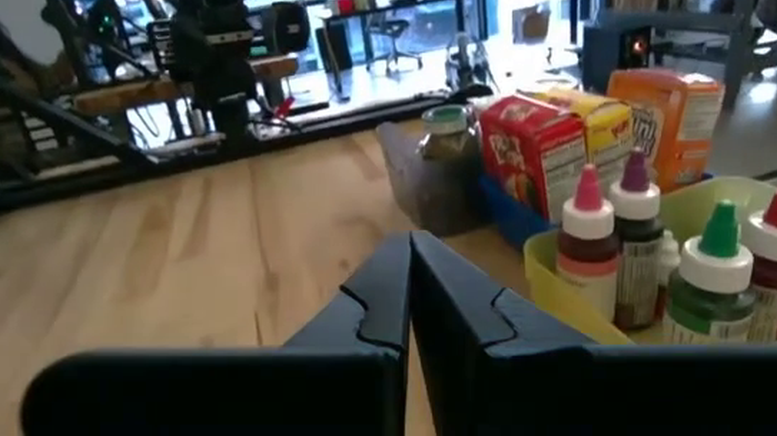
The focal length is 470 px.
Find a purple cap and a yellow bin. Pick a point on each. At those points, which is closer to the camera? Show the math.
Purple cap: pixel (634, 183), depth ~ 26.4 cm
Yellow bin: pixel (687, 205), depth ~ 33.0 cm
Depths: 26.4 < 33.0
Closer to the camera: purple cap
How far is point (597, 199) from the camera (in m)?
0.254
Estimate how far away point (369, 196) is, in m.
0.545
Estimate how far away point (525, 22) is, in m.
3.559
